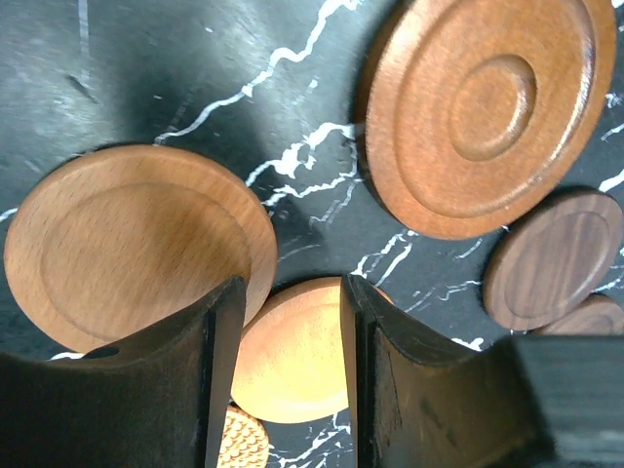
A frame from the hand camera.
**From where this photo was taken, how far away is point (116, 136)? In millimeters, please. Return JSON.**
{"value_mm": 119}

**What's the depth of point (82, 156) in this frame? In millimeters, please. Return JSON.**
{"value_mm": 118}

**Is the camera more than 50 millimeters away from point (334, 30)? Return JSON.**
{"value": true}

